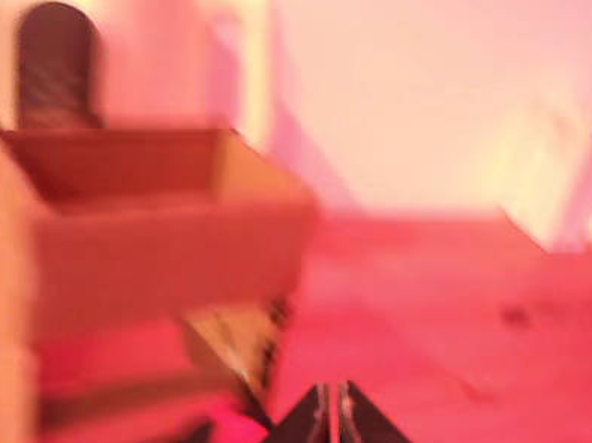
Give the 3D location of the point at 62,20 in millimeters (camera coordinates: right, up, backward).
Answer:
(-155, 133, -460)

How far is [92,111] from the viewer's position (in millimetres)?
487

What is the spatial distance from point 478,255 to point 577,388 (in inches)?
8.25

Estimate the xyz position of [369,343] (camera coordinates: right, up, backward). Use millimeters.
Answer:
(60, -100, -546)

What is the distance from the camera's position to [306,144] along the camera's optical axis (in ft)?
2.379

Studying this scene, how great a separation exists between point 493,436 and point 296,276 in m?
0.205

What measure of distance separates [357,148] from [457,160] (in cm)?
13.2

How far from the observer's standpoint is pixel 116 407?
1.340ft

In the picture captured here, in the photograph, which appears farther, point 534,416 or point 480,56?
point 480,56

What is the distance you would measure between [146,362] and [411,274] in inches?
12.28

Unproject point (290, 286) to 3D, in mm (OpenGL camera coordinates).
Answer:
(-3, -38, -391)

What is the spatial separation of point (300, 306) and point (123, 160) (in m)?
0.216

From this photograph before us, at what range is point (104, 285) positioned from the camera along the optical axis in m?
0.330

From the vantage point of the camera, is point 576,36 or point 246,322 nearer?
point 246,322

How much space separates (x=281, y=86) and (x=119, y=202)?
293 millimetres

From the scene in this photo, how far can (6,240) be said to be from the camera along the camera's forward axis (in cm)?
33.3

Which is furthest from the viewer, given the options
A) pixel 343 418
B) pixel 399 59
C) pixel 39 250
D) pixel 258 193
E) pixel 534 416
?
pixel 399 59

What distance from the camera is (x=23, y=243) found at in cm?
30.4

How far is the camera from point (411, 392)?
1.644ft

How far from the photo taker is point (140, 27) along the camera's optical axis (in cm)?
47.8

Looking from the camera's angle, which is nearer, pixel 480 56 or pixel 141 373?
pixel 141 373

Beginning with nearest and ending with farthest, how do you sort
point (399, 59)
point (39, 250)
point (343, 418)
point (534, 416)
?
point (343, 418)
point (39, 250)
point (534, 416)
point (399, 59)

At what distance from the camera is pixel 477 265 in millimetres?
703
